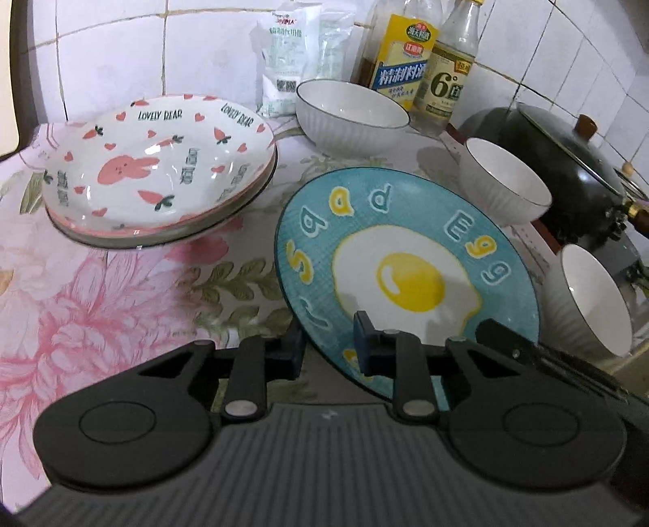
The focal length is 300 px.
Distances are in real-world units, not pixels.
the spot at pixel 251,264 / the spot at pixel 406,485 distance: 17.2cm
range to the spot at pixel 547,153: 31.6cm
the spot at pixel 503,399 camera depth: 5.7cm
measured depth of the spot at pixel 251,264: 19.6cm
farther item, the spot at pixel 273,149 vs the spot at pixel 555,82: the spot at pixel 555,82
